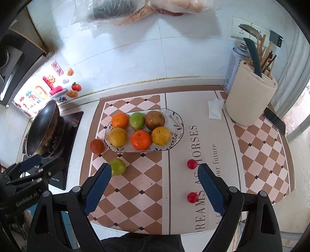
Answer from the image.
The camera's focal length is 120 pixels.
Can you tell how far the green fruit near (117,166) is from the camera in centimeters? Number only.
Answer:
33.3
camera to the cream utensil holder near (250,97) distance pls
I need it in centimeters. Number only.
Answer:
26.2
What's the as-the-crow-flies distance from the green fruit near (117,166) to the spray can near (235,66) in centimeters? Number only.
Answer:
53.1
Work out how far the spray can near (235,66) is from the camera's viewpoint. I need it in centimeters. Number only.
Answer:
31.2
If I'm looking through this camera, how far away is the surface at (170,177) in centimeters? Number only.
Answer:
33.6
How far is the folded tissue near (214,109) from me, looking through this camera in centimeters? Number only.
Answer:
39.3
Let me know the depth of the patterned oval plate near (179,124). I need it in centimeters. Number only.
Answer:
39.1
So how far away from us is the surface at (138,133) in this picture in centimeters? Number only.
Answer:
35.9
